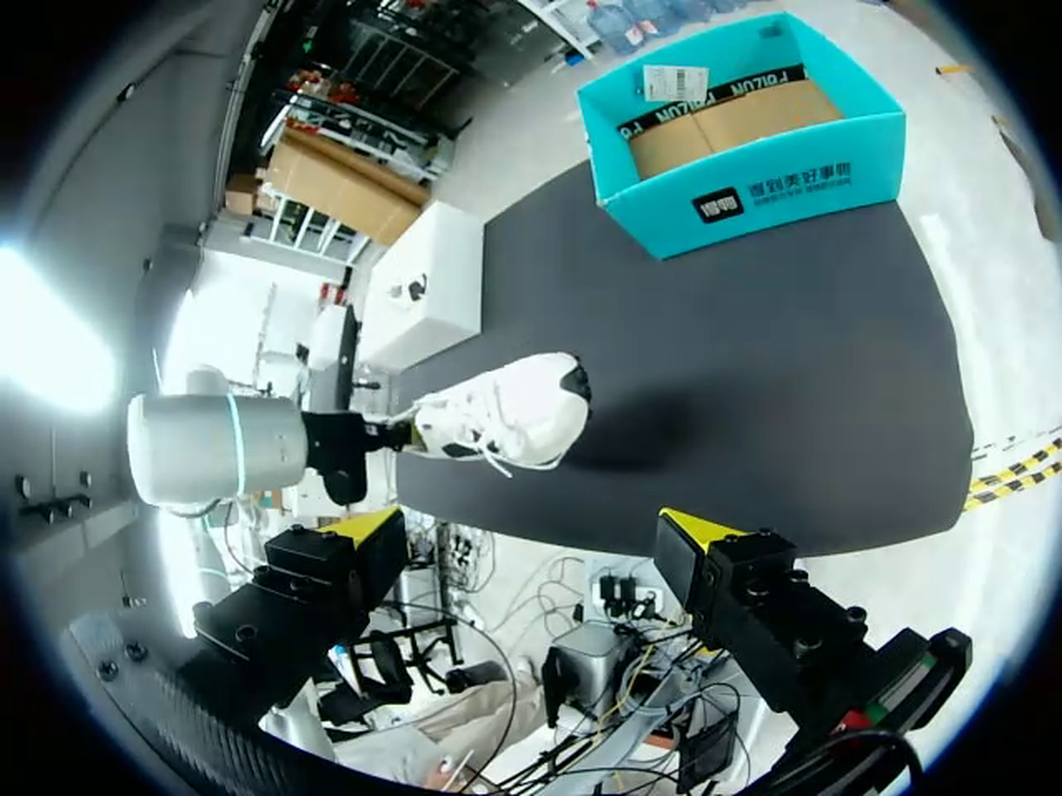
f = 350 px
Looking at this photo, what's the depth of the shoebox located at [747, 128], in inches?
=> 14.0
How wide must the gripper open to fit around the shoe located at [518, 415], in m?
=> 0.100
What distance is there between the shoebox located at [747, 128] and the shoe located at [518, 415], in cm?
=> 55.7
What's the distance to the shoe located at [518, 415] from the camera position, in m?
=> 0.323
